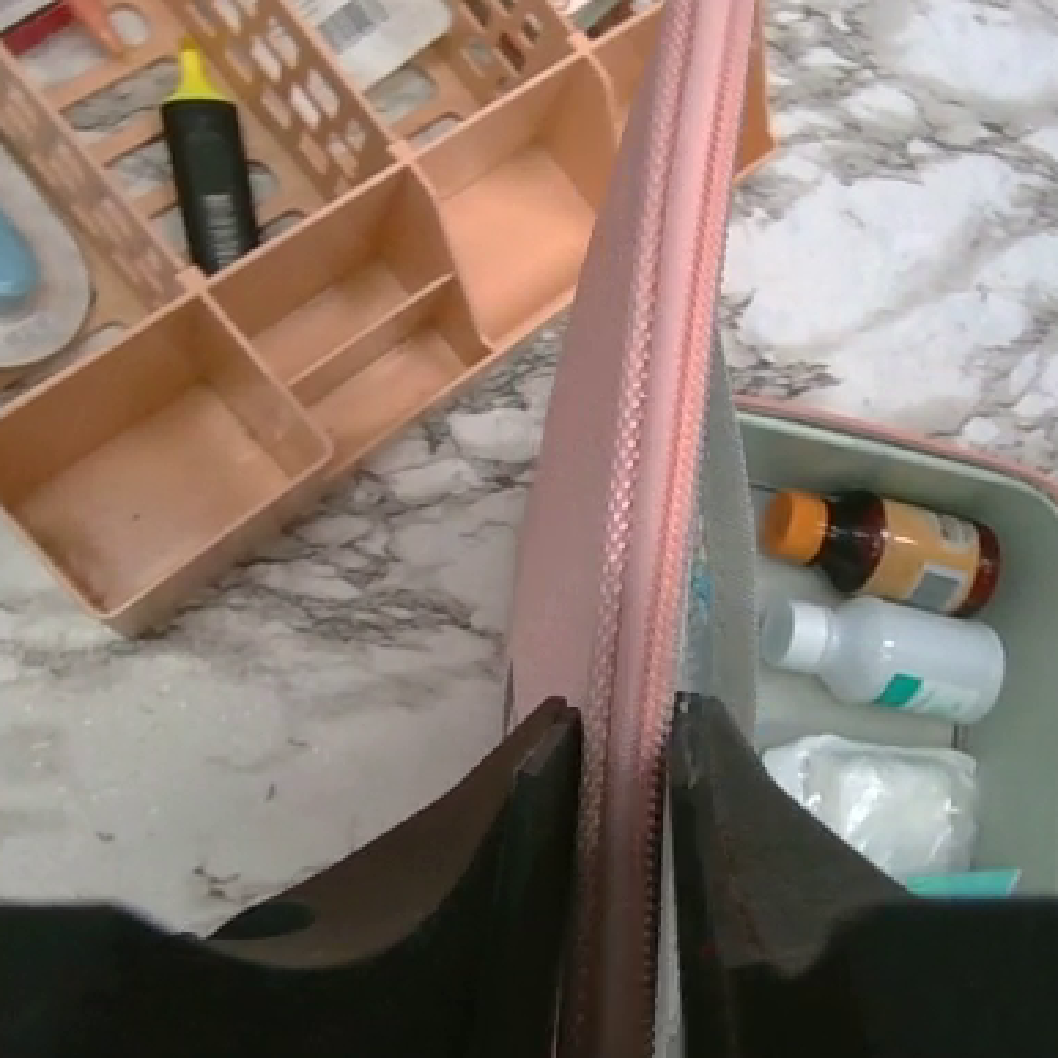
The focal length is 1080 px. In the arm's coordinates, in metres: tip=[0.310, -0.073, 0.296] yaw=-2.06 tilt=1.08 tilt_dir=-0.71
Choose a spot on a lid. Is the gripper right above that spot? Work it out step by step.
Lid: pixel (645, 324)
Spot straight below the gripper: (379, 745)
Error right in the picture ~ -0.006 m, after correcting for the viewing angle (in raw pixels, the point is right of the landing spot)
Error up in the picture ~ 0.047 m
Picture right, in the arm's axes = (cos(yaw), sin(yaw)) = (cos(-2.06), sin(-2.06)) = (-0.470, -0.883)
Picture up, in the arm's axes = (-sin(yaw), cos(yaw)) = (0.883, -0.470)
Move = error right * picture right + error up * picture up = -0.006 * (-0.470, -0.883) + 0.047 * (0.883, -0.470) = (0.044, -0.017) m
Target = tip + move = (0.310, -0.073) + (0.044, -0.017) = (0.354, -0.090) m
Distance to move = sqrt(0.044**2 + (-0.017)**2) = 0.047 m
Lined up (within 0.02 m)? 0.047 >= 0.02, so no
